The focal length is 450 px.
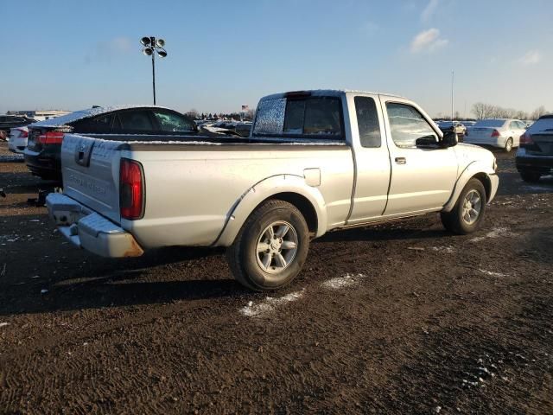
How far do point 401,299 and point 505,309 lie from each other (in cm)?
85

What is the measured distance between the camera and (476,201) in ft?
20.8

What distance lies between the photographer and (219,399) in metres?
2.53

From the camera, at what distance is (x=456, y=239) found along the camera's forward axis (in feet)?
19.9

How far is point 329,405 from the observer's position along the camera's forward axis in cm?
250

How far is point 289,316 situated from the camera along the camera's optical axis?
3.63 metres

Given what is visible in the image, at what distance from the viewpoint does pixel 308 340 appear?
3246mm

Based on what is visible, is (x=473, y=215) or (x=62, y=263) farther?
(x=473, y=215)

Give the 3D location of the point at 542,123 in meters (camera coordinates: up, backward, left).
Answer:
(1.99, -10.71, -6.28)

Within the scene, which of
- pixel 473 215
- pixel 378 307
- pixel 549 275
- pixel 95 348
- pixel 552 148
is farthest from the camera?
pixel 552 148

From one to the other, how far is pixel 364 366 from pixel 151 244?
5.78 feet

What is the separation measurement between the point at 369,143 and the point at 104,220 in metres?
2.77

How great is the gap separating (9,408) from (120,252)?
1195 millimetres

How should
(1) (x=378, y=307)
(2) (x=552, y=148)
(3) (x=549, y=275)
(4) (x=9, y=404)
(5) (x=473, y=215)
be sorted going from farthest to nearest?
(2) (x=552, y=148) → (5) (x=473, y=215) → (3) (x=549, y=275) → (1) (x=378, y=307) → (4) (x=9, y=404)

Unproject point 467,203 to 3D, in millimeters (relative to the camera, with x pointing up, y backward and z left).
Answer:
(53, -6227, -2619)

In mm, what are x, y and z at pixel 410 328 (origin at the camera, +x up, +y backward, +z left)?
(-921, -3438, -1020)

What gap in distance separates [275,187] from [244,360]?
154 centimetres

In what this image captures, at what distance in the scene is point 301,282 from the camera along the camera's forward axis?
14.5 feet

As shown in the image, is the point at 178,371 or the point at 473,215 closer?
the point at 178,371

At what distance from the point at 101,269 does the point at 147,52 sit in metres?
14.6

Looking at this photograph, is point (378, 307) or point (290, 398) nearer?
point (290, 398)

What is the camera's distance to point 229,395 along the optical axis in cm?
257

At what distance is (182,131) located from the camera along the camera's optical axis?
342 inches
